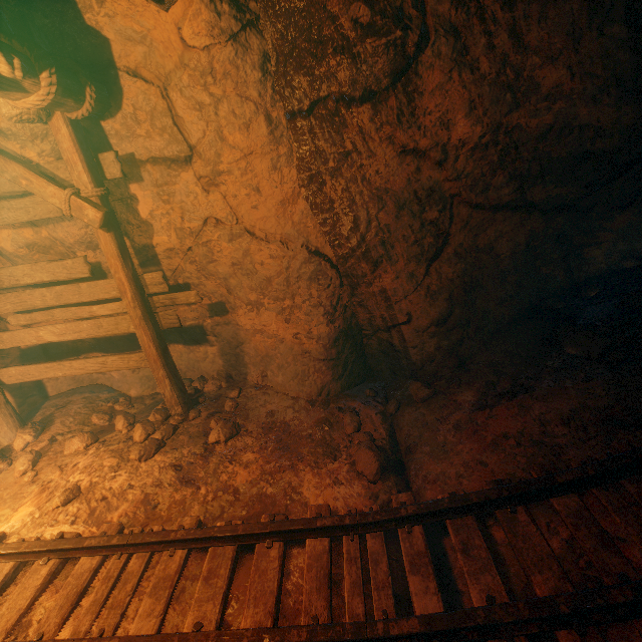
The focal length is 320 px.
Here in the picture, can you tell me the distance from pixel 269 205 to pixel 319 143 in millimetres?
865

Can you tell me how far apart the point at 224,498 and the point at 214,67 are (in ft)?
13.8

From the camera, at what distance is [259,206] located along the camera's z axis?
378 cm

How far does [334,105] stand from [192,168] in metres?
1.69

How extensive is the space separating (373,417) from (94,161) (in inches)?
161

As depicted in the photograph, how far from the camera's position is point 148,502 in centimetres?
335

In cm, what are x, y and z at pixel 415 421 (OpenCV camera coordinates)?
(109, 115, 368)

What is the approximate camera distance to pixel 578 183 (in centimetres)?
363

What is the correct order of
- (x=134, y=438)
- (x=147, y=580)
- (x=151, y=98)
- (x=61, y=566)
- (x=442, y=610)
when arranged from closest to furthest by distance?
(x=442, y=610) → (x=147, y=580) → (x=61, y=566) → (x=151, y=98) → (x=134, y=438)

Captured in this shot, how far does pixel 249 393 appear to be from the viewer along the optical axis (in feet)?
15.5

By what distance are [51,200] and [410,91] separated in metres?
3.62

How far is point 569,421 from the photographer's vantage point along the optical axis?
288cm

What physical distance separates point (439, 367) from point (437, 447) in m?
1.02

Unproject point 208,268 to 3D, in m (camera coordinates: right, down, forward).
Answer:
(-1.50, -0.70, 4.27)

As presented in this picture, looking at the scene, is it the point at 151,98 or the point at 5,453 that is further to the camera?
the point at 5,453

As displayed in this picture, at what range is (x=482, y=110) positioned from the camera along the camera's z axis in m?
3.19

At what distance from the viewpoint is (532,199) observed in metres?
3.74

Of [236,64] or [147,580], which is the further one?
[236,64]

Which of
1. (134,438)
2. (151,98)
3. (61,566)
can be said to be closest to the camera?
(61,566)

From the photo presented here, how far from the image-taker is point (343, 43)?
9.62ft

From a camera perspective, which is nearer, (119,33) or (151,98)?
(119,33)

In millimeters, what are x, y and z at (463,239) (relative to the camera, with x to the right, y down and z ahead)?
(1731, -990, 3887)

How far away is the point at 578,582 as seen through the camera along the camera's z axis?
200 cm
